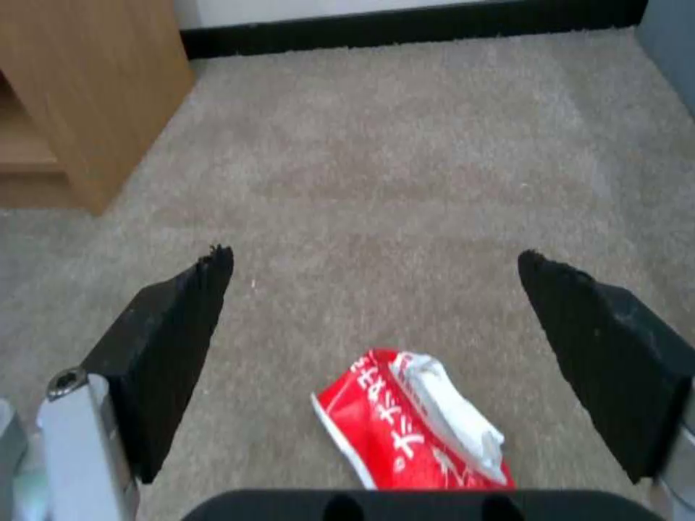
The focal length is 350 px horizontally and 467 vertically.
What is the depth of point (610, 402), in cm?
8.5
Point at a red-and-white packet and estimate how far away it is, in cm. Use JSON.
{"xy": [394, 414], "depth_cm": 28.8}
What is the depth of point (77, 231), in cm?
49.7
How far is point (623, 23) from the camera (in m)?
0.63
